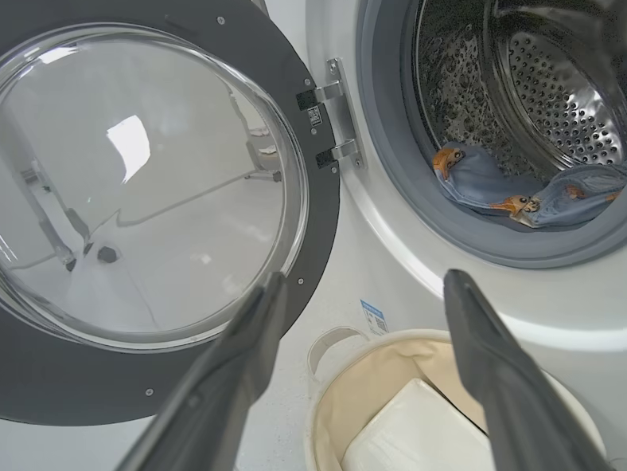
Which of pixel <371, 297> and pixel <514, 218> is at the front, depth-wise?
pixel <514, 218>
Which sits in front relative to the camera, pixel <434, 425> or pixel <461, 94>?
pixel <434, 425>
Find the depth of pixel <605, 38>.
around 49.7 centimetres
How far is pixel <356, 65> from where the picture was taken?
around 44.4 centimetres
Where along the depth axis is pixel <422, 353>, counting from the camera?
around 49.3 centimetres
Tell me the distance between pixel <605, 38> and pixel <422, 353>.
around 51.6 centimetres
